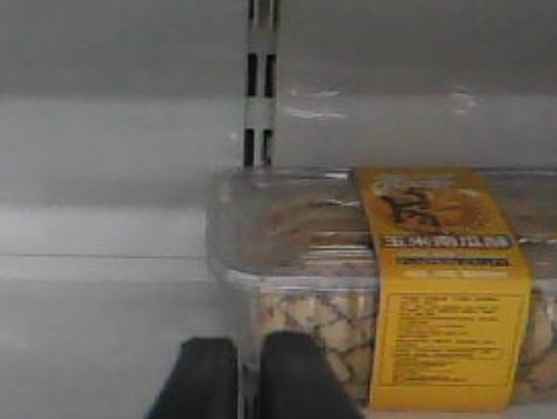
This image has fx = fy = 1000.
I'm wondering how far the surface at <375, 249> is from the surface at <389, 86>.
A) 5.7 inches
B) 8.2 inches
A

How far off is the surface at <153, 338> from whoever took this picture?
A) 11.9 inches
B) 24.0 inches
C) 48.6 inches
B

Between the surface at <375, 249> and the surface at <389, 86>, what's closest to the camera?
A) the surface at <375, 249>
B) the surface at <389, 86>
A

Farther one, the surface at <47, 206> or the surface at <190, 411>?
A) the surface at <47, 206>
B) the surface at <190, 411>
A

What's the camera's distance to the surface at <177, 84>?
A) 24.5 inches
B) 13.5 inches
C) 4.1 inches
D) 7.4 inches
A

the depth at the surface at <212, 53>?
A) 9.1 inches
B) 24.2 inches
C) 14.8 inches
B

